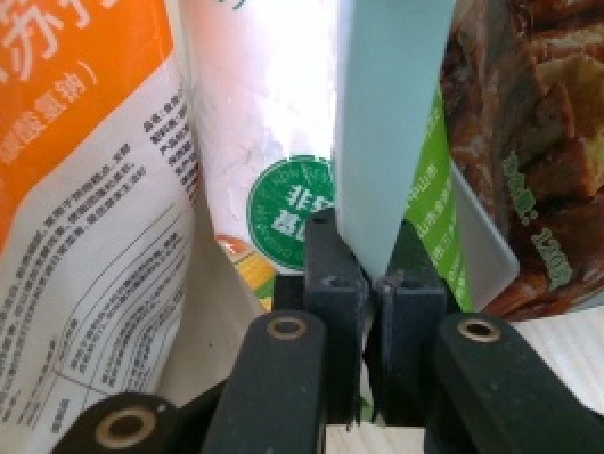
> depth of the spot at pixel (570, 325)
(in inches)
6.9 inches
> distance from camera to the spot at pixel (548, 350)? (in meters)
0.173 meters
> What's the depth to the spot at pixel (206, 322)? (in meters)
0.187 meters
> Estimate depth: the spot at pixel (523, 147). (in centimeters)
14.1 centimeters
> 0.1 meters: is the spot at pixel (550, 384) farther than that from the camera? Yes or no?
no
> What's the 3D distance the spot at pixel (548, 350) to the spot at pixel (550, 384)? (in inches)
5.1 inches
